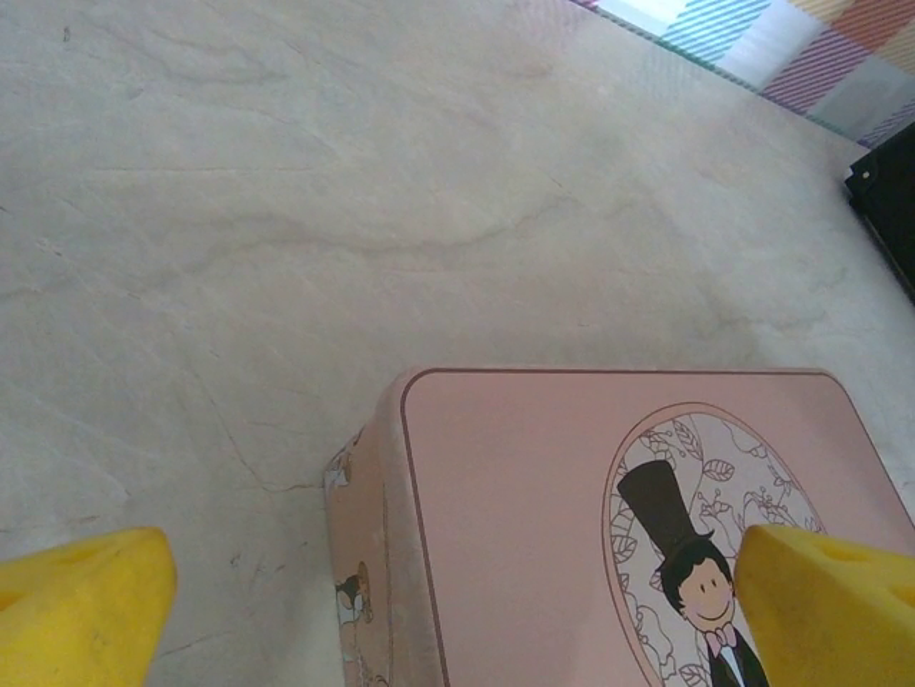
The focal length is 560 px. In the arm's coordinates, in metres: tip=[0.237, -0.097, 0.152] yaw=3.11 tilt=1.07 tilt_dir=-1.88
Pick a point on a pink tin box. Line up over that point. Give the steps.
Pink tin box: at (538, 525)
Going straight down, the gripper lands at: (277, 627)
Gap right in the picture ≈ 0.053 m
Gap up in the picture ≈ 0.023 m
Picture right, in the arm's axes = (cos(yaw), sin(yaw)) = (cos(3.11), sin(3.11)) = (-1.000, 0.032)
Picture up, in the arm's axes = (-sin(yaw), cos(yaw)) = (-0.032, -1.000)
Move = gap right * picture right + gap up * picture up = 0.053 * (-1.000, 0.032) + 0.023 * (-0.032, -1.000) = (-0.054, -0.021) m
Goal = tip + move = (0.237, -0.097) + (-0.054, -0.021) = (0.183, -0.118) m
Length of the move = sqrt((-0.054)^2 + (-0.021)^2) = 0.058 m
Lined up already (within 0.02 m)? 0.058 >= 0.02, so no
